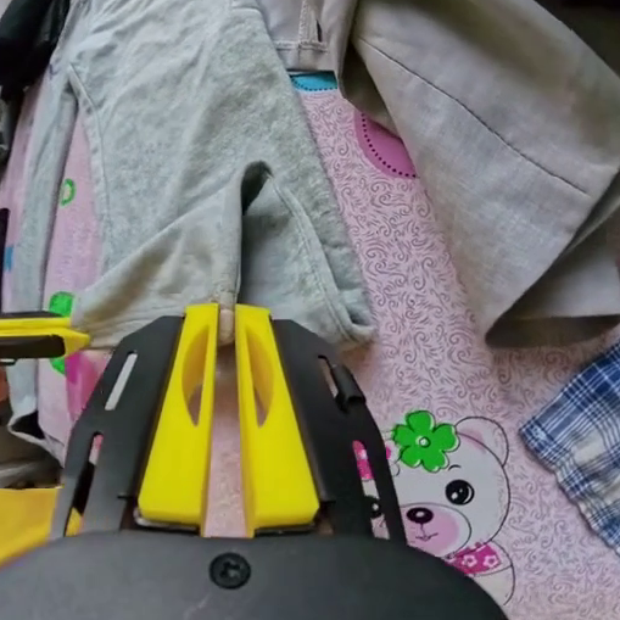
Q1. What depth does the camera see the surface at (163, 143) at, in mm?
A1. about 292 mm

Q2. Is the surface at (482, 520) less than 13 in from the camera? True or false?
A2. true

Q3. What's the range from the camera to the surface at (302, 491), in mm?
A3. about 65 mm

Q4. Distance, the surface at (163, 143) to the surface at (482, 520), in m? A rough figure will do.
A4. about 0.39 m

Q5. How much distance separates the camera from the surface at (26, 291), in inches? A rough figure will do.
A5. about 20 in

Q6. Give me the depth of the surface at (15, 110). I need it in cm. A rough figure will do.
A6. about 71 cm

